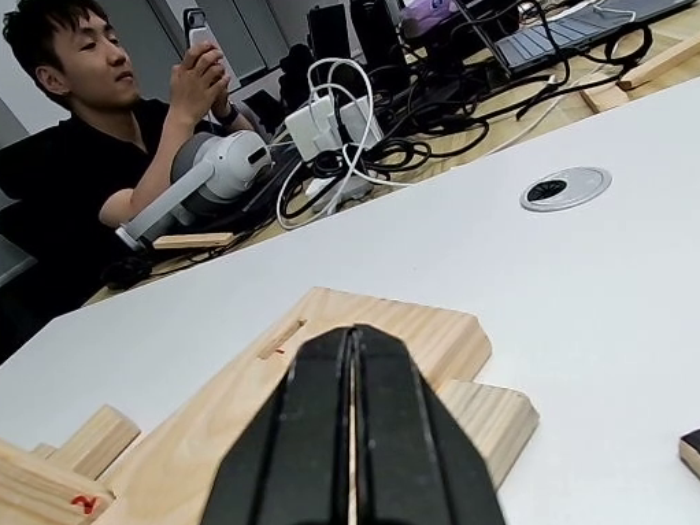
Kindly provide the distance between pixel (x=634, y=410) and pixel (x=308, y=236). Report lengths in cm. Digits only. 36.8
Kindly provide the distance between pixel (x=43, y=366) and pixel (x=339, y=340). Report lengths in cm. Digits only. 57.5
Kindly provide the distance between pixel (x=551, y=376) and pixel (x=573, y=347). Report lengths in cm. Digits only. 1.9
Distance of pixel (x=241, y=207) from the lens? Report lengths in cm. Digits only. 67.7
